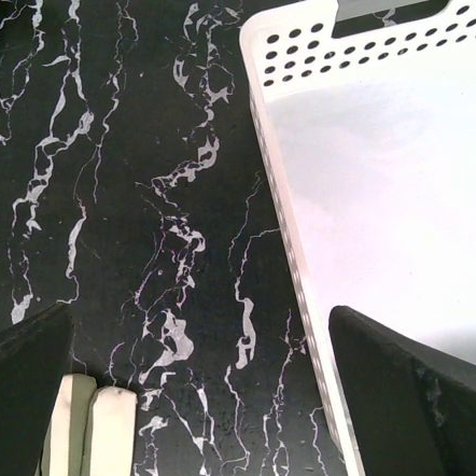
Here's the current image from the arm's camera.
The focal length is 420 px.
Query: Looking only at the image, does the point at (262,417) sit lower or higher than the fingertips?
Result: lower
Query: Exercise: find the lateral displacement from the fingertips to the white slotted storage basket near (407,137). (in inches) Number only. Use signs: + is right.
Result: +6.2
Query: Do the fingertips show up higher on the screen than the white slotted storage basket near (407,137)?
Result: no
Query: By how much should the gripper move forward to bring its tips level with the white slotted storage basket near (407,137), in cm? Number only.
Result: 20.2
